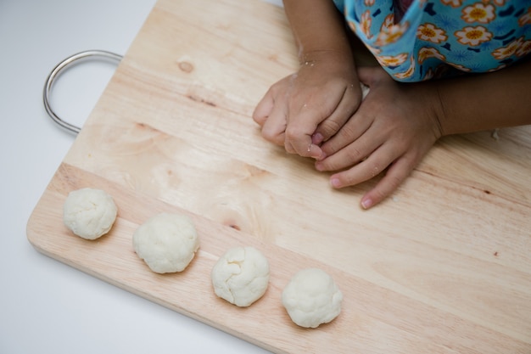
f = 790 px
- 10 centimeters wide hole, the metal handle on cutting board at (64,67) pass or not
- yes
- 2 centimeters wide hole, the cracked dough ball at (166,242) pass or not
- no
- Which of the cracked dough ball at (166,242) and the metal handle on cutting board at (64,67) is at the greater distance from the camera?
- The metal handle on cutting board, I'd say.
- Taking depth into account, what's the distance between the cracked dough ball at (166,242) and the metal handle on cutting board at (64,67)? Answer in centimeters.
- Roughly 18.9 centimeters.
